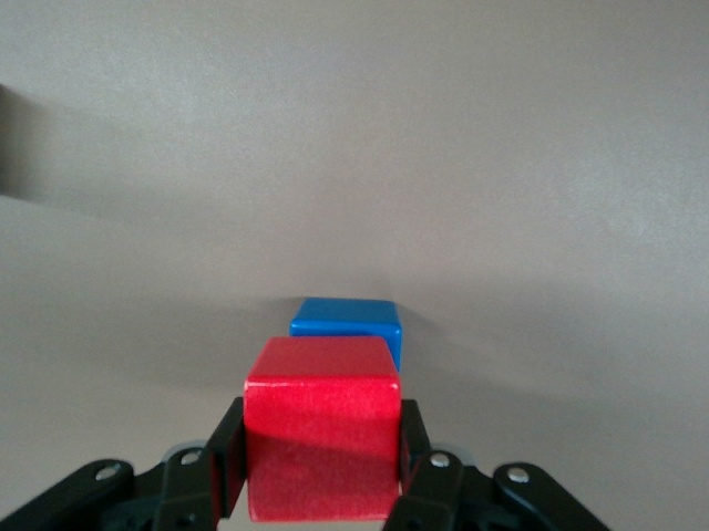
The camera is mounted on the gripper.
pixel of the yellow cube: not in the image
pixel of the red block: (321, 440)
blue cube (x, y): (346, 322)
